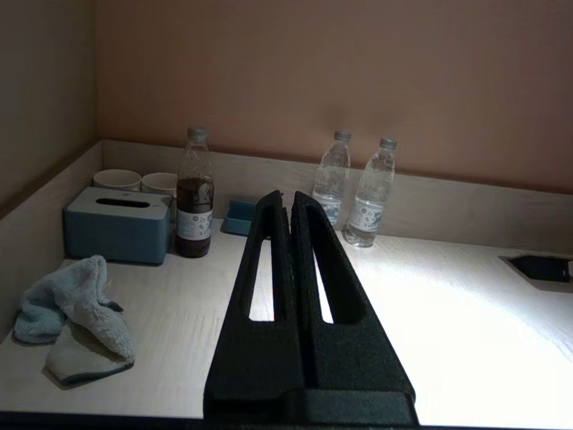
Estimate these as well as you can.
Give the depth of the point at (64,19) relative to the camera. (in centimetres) 53.7
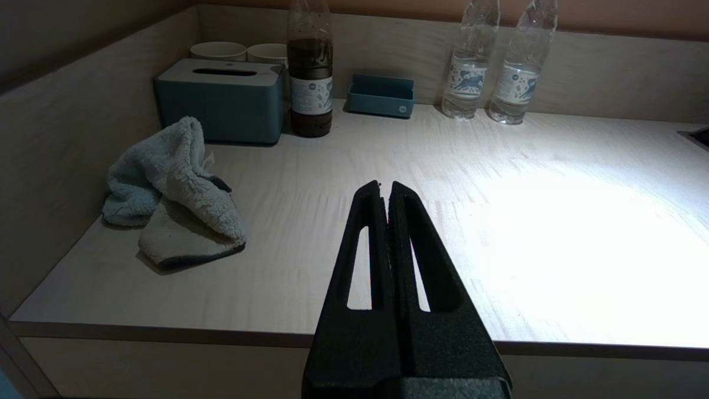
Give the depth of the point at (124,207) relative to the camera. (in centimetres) 38.5
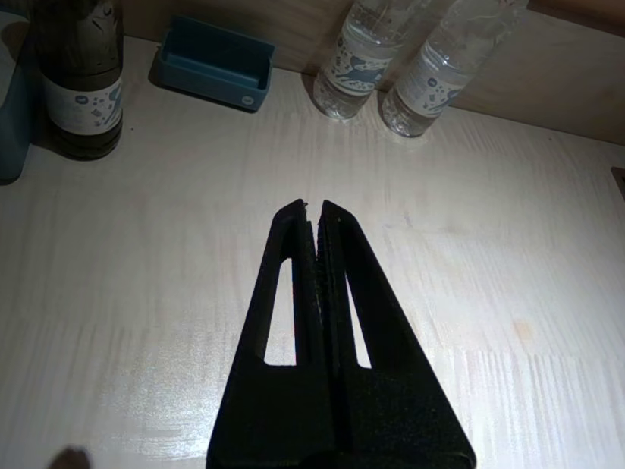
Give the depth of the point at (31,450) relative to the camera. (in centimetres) 30.9
